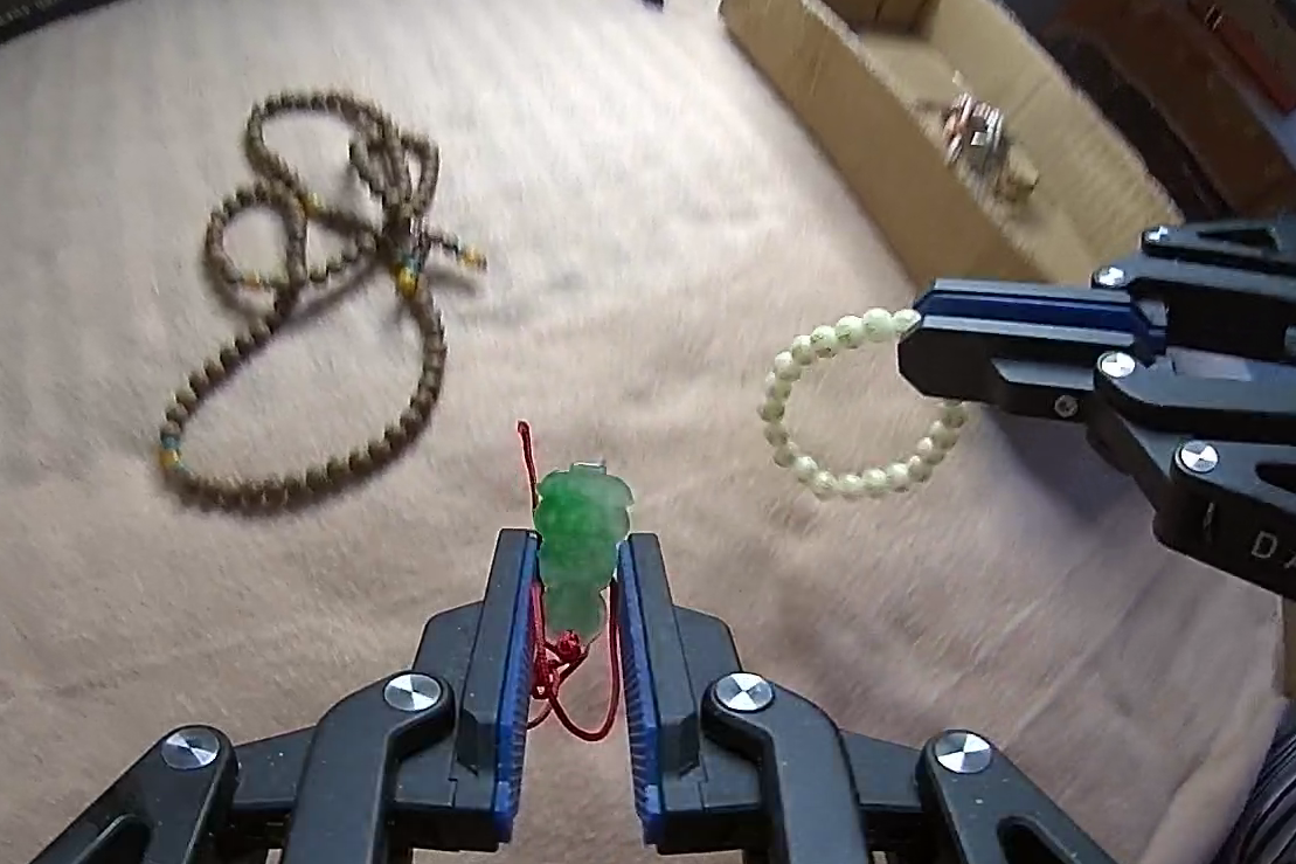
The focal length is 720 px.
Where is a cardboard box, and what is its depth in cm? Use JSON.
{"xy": [909, 20], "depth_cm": 39.4}
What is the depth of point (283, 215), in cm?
23.6
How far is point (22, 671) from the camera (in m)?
0.143
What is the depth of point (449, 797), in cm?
6.6
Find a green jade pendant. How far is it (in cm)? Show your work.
Location: (579, 517)
Endpoints: (565, 630), (589, 464)
Span in pixels = sqrt((589 - 565)^2 + (630 - 464)^2) = 168 px
Physical span: about 2.9 cm
Distance from the camera = focal length * physical span / span in pixels = 720 * 2.9 / 168 = 12.4 cm
